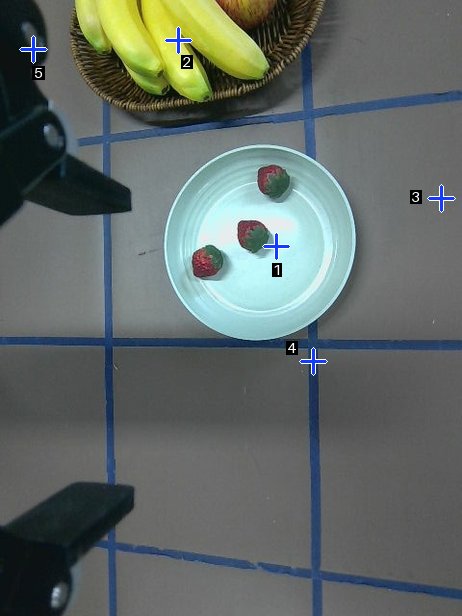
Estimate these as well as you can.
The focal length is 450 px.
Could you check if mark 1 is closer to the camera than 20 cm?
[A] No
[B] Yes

A

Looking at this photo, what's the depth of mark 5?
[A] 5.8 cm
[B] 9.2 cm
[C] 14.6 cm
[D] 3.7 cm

B

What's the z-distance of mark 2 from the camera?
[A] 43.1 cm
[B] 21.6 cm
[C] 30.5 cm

A

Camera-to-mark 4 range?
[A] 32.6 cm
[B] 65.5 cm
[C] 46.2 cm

C

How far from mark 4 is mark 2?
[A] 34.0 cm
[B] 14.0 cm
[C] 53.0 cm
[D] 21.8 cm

A

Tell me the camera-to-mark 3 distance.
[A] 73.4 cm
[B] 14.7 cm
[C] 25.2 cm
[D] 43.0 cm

D

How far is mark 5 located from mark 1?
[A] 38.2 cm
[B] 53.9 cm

A

